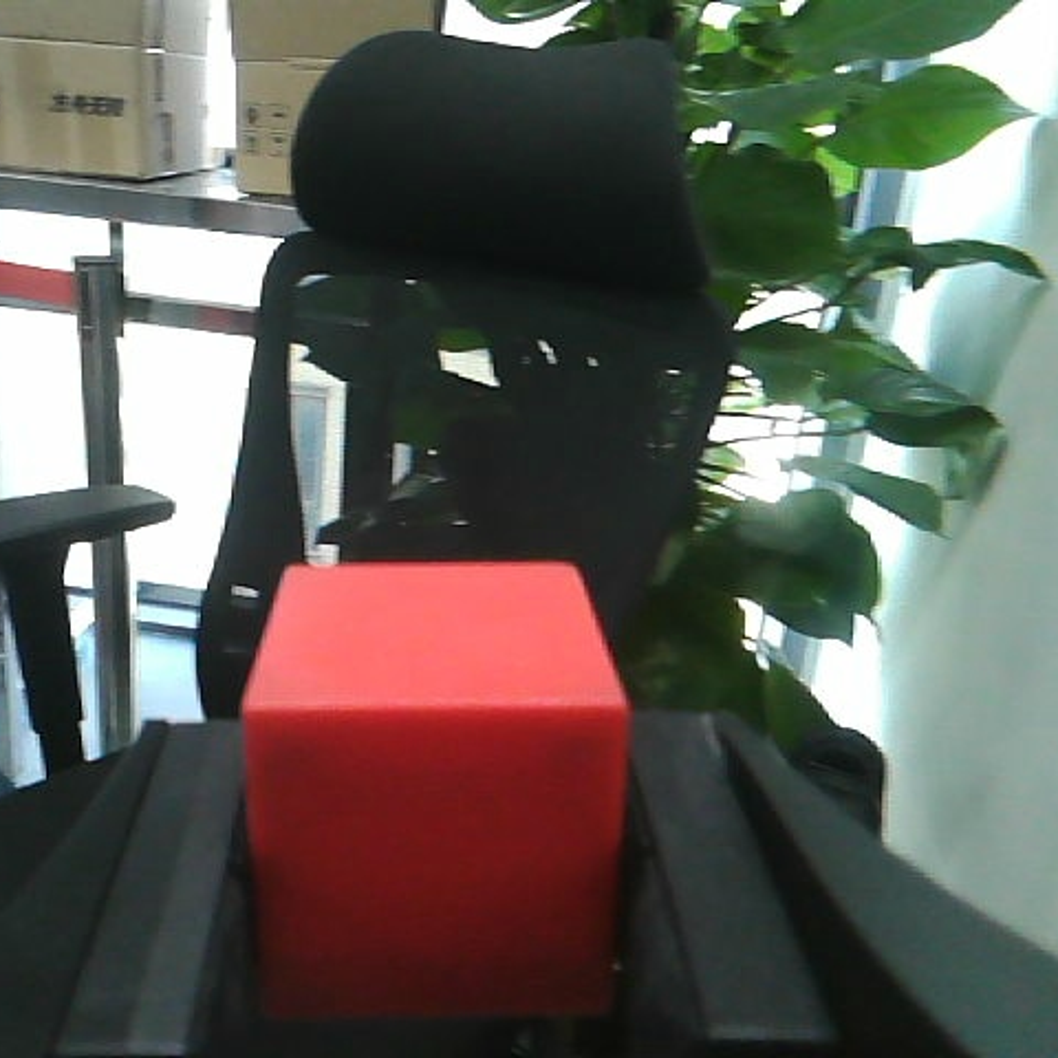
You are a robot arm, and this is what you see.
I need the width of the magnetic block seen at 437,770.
3.2 cm

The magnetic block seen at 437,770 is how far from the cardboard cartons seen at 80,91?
143.8 cm

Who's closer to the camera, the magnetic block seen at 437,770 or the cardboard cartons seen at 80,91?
The magnetic block

